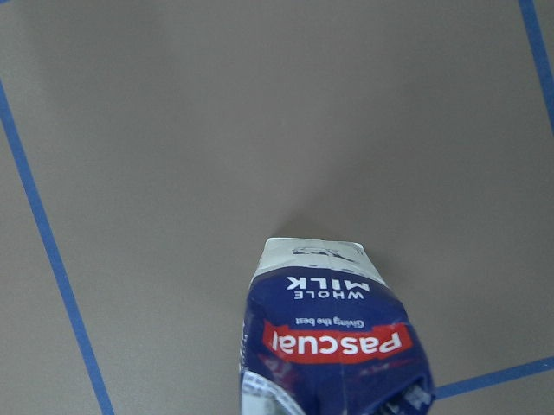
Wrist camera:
Guess how far the spot at (155, 166) is from the lens. Use mm. Just the number. -> 319
Guess how far the spot at (38, 35) is from the lens. Use mm. Just the number. -> 314
Guess how far the spot at (527, 45) is from the lens. Use mm. Just the number. -> 294
Guess how far the spot at (283, 240) is from the lens. Use mm. Just the number. -> 304
